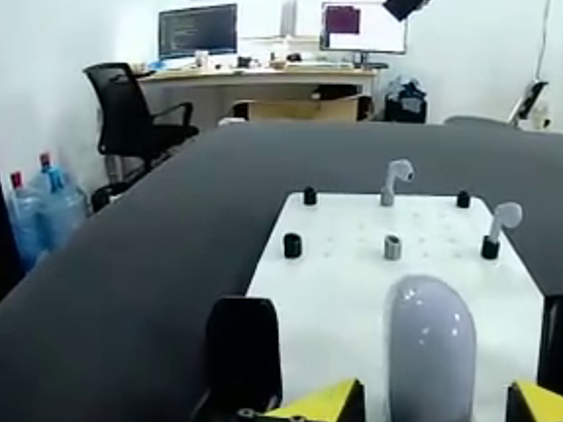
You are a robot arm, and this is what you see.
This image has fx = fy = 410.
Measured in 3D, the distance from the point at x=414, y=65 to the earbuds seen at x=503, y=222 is 263.9 cm.
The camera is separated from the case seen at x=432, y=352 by 9.0 cm.
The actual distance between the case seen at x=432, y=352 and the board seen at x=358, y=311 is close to 10.7 cm.
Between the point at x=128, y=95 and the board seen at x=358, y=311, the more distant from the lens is the point at x=128, y=95.
